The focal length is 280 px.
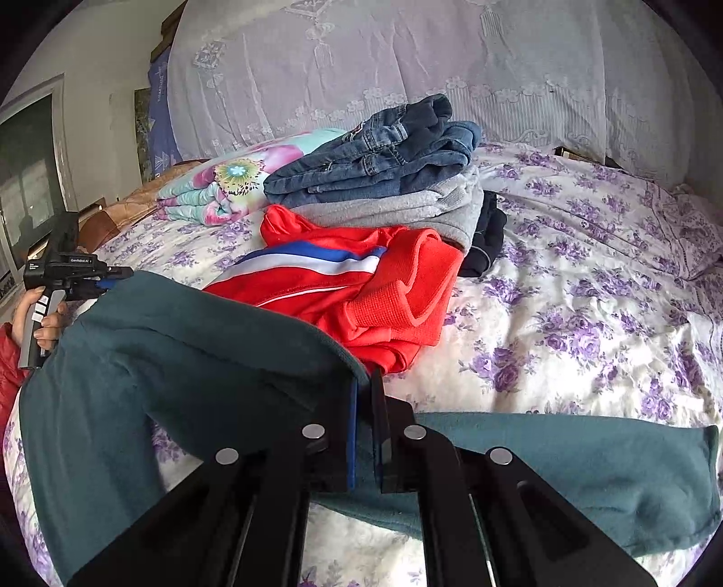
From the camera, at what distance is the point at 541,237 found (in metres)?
0.333

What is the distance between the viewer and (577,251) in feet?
0.971

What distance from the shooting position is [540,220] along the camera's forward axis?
1.174ft

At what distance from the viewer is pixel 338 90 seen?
57.1cm

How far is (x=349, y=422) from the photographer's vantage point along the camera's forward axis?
75 millimetres

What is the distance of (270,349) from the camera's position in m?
0.123

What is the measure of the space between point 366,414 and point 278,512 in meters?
0.058

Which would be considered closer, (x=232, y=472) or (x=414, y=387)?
(x=232, y=472)

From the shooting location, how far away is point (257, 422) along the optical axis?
0.122 meters

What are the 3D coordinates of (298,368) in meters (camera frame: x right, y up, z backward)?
(-0.029, -0.027, -0.118)

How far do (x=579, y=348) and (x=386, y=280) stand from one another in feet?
0.551

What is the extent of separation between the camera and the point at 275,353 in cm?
12.2

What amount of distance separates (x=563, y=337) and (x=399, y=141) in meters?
0.240

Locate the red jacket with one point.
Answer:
[362, 289]

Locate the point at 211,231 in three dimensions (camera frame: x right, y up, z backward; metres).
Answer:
(-0.255, 0.128, -0.405)

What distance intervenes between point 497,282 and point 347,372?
211mm

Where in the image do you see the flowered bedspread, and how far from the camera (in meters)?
(565, 316), 0.201 meters

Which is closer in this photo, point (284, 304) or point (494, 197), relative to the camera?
point (284, 304)

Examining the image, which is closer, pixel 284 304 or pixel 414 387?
pixel 414 387

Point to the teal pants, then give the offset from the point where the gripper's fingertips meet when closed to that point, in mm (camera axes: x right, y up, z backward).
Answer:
[190,343], offset (-100, 16, -7)
